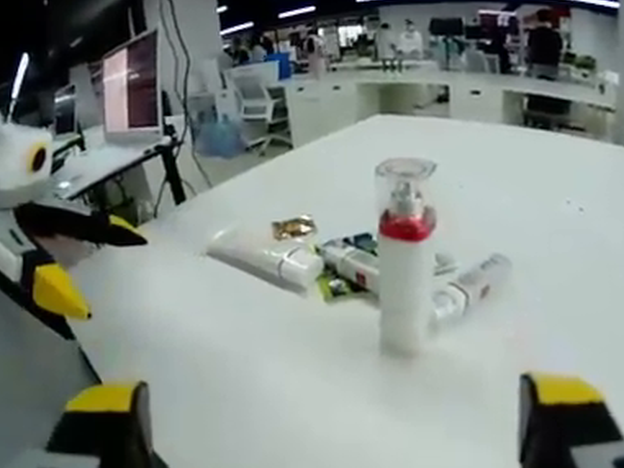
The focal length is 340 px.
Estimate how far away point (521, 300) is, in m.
0.322
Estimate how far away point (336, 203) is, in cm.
57.8
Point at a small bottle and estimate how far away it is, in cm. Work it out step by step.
Pixel: (408, 213)
Opposite edges: (379, 258), (433, 256)
Size in the image = sqrt((433 - 379)^2 + (258 - 256)^2) = 54 px
Actual size: about 4.0 cm
Distance = focal length * actual size / size in the image = 340 * 4.0 / 54 = 25.2 cm
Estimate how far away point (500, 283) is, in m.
0.351
